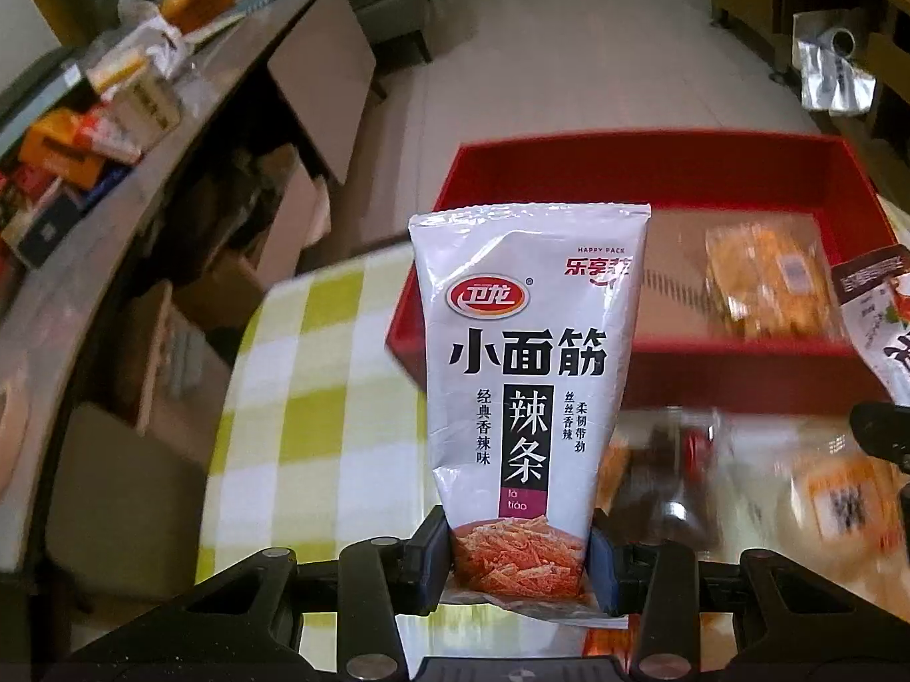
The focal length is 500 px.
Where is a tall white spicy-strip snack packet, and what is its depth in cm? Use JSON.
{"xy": [526, 381], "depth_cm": 13.1}
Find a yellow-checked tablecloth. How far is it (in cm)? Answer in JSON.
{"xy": [303, 368], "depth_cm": 35.0}
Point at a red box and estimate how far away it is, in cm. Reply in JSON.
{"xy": [642, 162], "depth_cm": 31.5}
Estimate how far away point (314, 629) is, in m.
0.257
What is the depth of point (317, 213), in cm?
66.5
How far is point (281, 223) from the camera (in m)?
0.579
